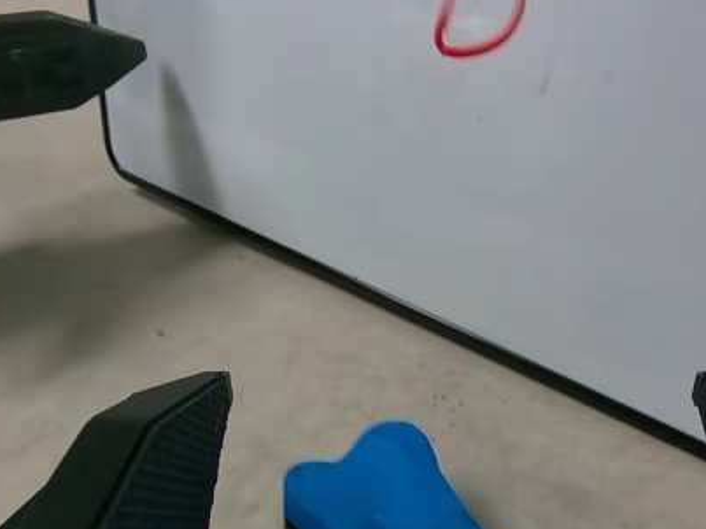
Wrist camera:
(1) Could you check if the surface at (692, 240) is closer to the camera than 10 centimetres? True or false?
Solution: false
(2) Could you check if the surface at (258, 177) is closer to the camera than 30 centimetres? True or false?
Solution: true
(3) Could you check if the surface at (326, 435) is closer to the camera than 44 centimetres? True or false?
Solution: true
